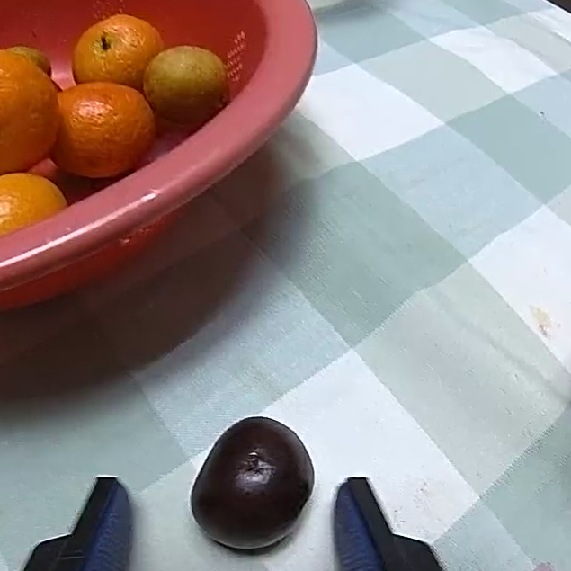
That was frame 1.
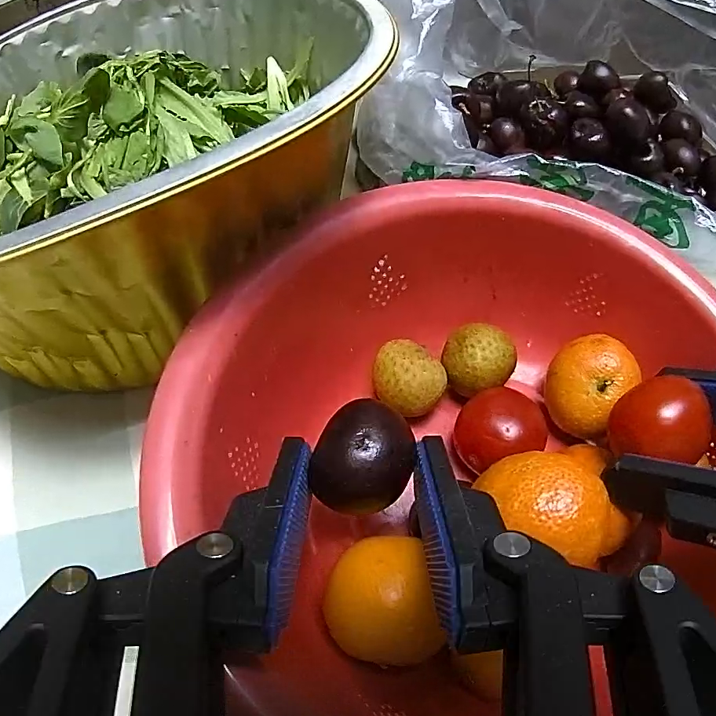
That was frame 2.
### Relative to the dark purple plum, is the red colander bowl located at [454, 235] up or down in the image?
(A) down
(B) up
(B) up

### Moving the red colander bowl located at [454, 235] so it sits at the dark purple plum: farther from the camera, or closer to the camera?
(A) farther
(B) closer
(B) closer

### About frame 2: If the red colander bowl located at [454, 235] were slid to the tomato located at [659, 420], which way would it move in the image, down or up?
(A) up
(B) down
(B) down

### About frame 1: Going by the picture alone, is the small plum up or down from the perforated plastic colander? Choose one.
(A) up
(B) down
(B) down

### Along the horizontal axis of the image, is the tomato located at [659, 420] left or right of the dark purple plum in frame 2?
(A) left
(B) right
(B) right

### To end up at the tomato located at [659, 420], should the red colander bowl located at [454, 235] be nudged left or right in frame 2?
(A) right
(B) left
(A) right

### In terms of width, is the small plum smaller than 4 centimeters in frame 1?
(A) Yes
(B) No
(A) Yes

